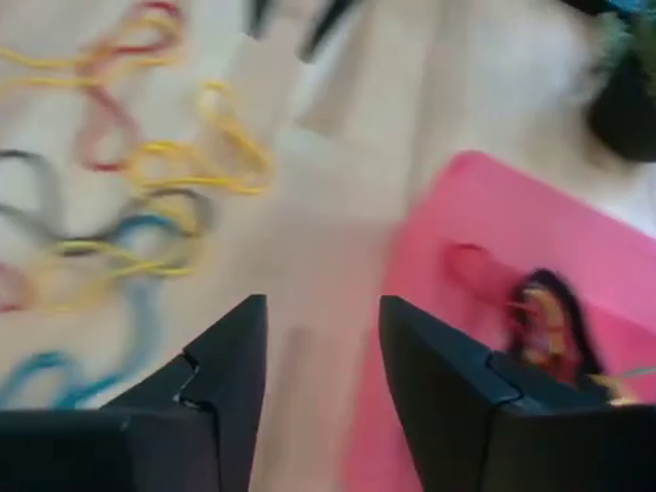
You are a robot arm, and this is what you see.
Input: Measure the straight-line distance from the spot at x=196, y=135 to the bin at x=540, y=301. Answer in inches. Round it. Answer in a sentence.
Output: The 3D distance between the spot at x=196, y=135 and the bin at x=540, y=301 comes to 9 inches.
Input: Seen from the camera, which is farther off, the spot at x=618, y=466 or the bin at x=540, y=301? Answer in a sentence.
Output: Seen from the camera, of the spot at x=618, y=466 and the bin at x=540, y=301 the further one is the bin at x=540, y=301.
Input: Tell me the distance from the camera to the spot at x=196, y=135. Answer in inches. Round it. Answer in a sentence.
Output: The camera sees the spot at x=196, y=135 at a depth of 10 inches.
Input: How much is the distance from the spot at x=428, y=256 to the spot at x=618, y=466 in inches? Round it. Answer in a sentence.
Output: The spot at x=618, y=466 lies at a distance from the spot at x=428, y=256 of about 10 inches.
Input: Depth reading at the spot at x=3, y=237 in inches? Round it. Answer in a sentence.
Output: The spot at x=3, y=237 is at a depth of 8 inches.
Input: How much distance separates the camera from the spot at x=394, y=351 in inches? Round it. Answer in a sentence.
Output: The spot at x=394, y=351 has a depth from the camera of 4 inches.
